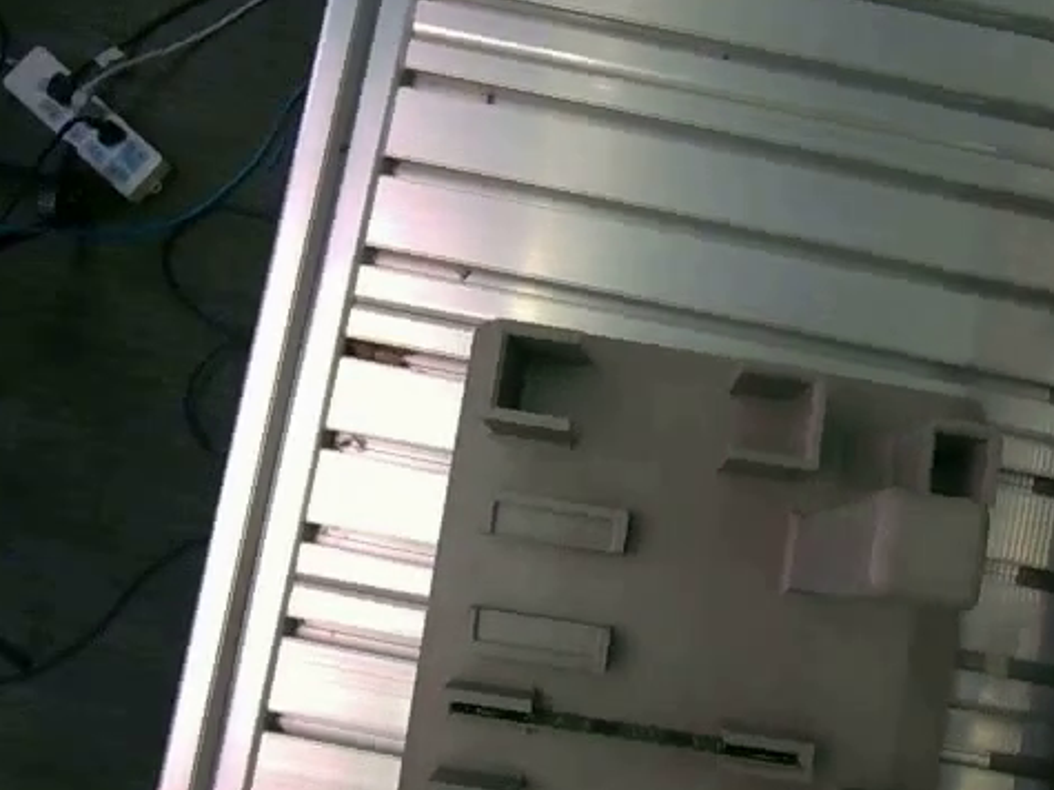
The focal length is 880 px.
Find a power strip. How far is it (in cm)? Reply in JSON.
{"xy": [83, 134], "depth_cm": 115.2}
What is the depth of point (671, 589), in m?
0.360
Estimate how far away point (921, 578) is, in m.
0.225
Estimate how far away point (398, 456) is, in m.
0.372
